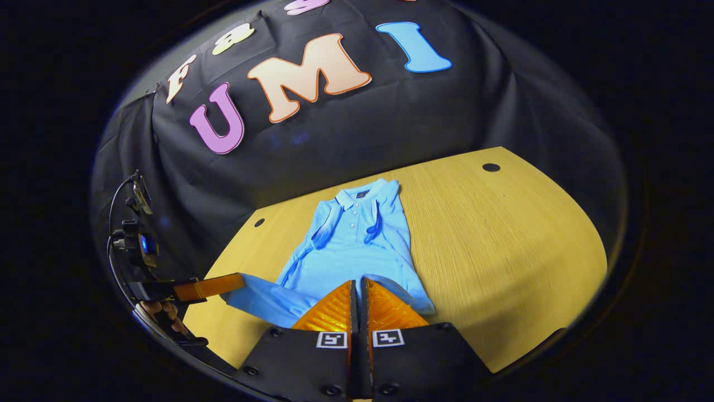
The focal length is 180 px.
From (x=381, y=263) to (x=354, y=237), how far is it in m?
0.098

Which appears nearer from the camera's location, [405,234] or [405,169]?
[405,234]

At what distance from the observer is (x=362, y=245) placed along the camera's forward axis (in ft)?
1.107

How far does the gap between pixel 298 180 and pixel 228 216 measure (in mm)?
406

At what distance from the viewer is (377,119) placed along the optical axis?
480 millimetres

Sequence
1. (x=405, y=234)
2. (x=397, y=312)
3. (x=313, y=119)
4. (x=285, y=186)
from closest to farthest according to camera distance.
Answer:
(x=397, y=312)
(x=405, y=234)
(x=313, y=119)
(x=285, y=186)

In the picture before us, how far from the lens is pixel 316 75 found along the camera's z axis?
0.389m

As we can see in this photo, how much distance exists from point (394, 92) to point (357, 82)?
11.4 cm

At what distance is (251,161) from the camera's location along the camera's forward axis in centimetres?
56.5

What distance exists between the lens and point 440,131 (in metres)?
0.489

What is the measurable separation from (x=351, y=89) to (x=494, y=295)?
62.6 centimetres

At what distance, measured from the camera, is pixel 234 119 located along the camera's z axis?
17.65 inches

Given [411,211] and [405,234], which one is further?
[411,211]

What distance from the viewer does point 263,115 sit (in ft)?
1.511

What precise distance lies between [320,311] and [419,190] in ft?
1.340

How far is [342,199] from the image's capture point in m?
0.514

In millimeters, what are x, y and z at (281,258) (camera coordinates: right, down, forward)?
(-185, 146, 387)

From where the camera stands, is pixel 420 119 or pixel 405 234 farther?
pixel 420 119

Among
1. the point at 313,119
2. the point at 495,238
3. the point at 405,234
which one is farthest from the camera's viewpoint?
the point at 313,119

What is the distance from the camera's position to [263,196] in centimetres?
66.3

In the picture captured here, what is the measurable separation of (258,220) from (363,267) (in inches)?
20.52

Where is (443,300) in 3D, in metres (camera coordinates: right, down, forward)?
(0.118, 0.148, 0.194)

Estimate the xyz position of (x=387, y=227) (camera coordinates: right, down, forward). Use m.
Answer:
(0.060, 0.050, 0.348)
